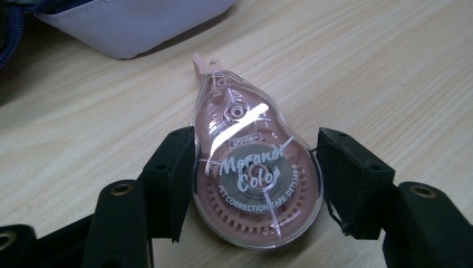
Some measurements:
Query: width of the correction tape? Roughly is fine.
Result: 0.04 meters
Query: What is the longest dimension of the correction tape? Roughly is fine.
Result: 0.06 meters
